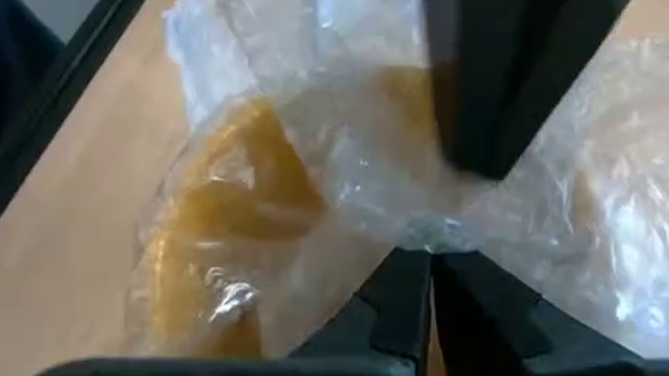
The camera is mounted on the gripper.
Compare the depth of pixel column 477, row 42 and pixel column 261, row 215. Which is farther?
pixel column 261, row 215
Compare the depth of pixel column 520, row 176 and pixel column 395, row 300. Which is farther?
pixel column 520, row 176
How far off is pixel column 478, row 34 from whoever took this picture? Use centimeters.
6.8
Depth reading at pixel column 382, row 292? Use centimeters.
7.5
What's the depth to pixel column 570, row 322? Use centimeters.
6.4
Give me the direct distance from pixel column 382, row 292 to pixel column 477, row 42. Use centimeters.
3.9
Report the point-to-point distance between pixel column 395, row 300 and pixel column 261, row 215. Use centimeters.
5.4
